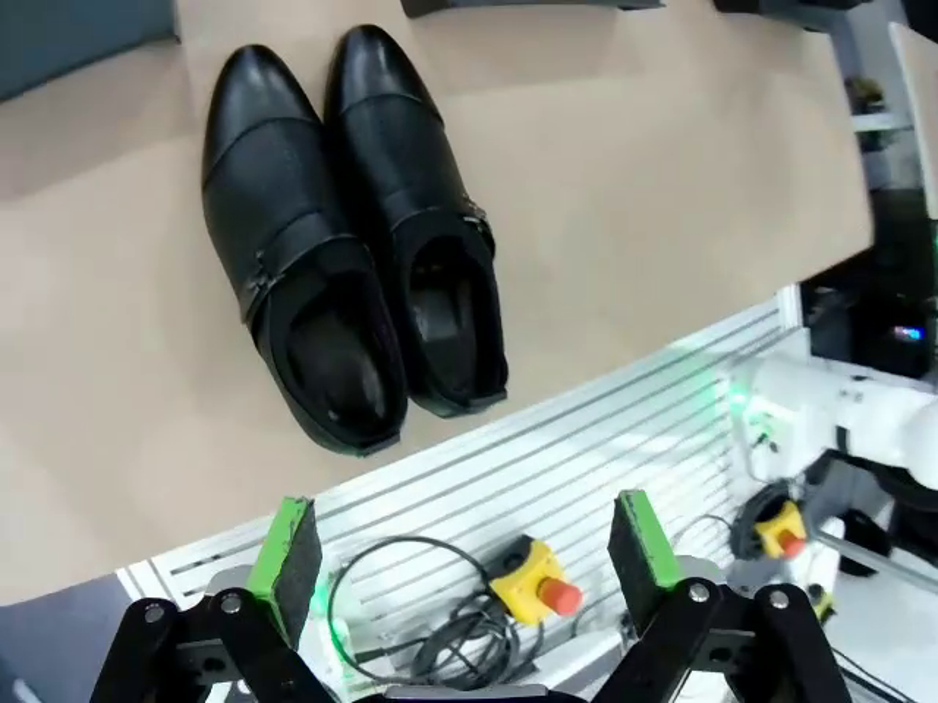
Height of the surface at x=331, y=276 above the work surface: 9 centimetres
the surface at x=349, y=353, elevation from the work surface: 7 centimetres
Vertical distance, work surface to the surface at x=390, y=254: 9 centimetres
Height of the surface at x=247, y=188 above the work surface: 5 centimetres
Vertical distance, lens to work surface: 37 centimetres
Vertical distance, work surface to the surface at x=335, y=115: 3 centimetres
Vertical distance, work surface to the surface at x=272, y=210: 7 centimetres
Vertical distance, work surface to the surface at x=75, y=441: 0 centimetres
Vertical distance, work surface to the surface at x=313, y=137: 5 centimetres
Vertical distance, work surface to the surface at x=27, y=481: 0 centimetres
